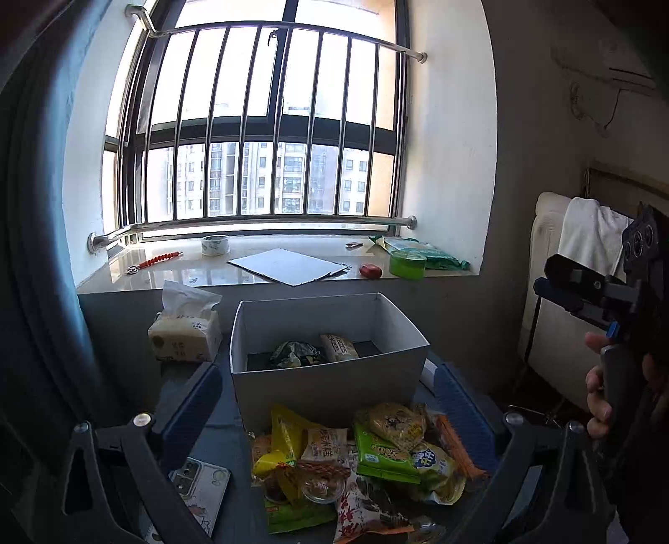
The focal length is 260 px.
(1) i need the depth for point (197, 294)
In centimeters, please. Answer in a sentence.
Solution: Point (197, 294) lies at roughly 48.5 cm from the camera.
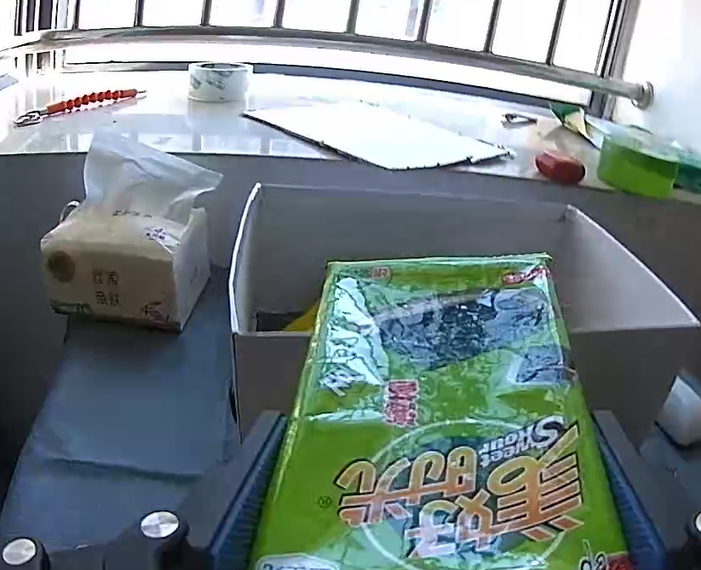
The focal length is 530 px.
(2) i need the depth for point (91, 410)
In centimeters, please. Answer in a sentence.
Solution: Point (91, 410) lies at roughly 33.7 cm from the camera.
